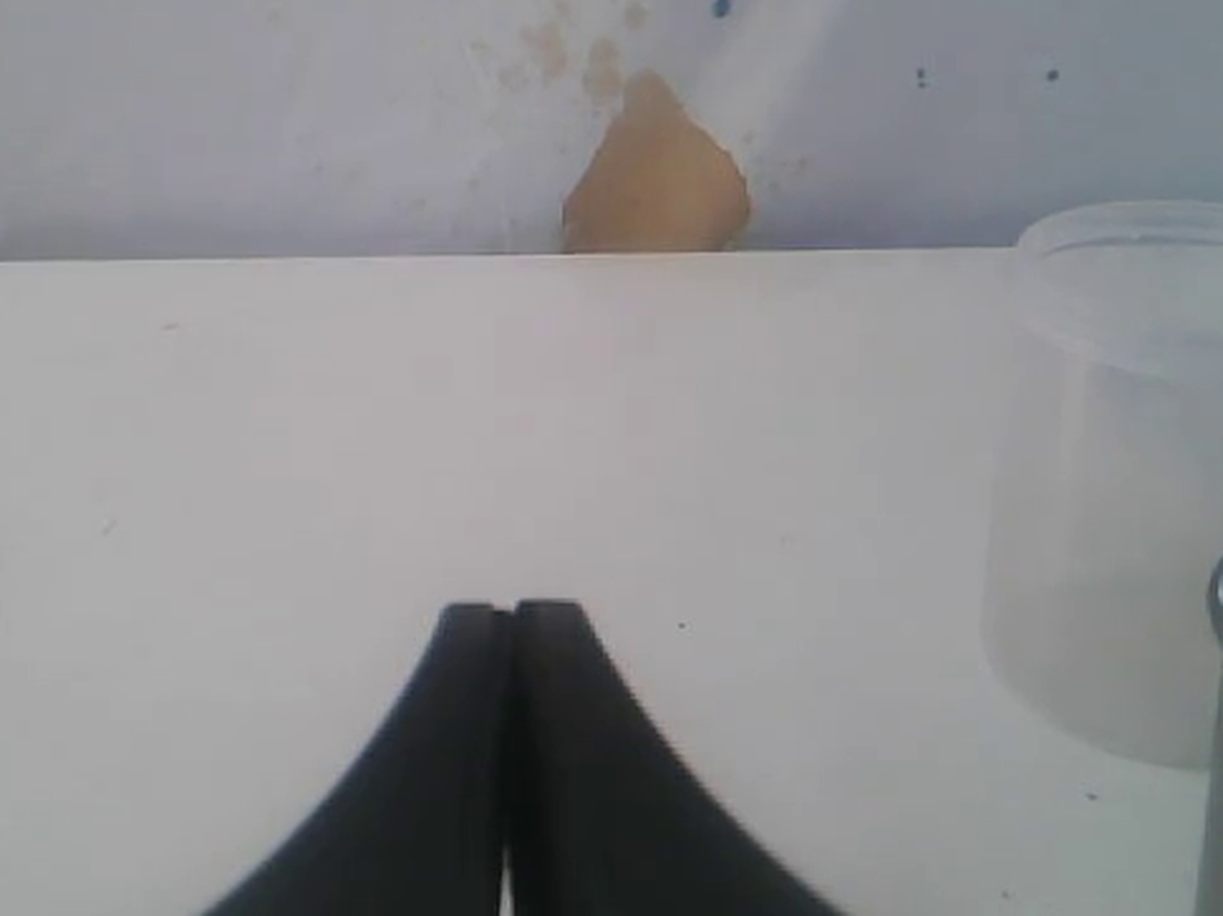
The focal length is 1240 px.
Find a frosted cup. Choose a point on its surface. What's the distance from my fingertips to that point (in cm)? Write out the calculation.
Where the fingertips would meet: at (507, 672), depth ≈ 12.0 cm
Frosted cup: at (1153, 420), depth ≈ 32.0 cm
Forward = object depth - fingertip depth = 32.0 - 12.0 = 20.0 cm
Right of the fingertips ≈ 16.8 cm
Down from the fingertips ≈ -1.2 cm
Straight-line distance = √(forward² + right² + down²) = √(20.0² + 16.8² + (-1.2)²) = 26.1 cm
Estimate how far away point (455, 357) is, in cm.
61.5
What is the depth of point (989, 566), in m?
0.413
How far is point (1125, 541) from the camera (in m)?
0.338
